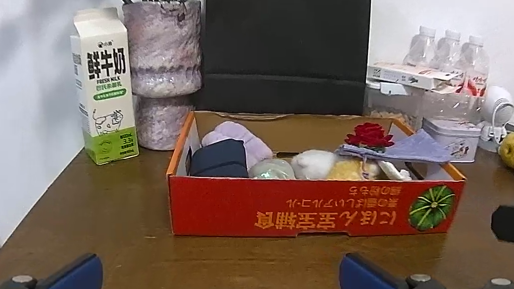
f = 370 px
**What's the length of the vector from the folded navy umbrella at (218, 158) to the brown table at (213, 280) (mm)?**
169 millimetres.

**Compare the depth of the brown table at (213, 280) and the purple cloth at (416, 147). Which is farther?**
The purple cloth.

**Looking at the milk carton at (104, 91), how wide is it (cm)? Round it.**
8 centimetres.

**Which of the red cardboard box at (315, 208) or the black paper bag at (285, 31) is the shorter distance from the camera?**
The red cardboard box.

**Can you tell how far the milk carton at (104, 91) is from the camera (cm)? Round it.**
52 centimetres.

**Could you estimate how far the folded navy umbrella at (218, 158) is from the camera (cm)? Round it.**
45 centimetres.

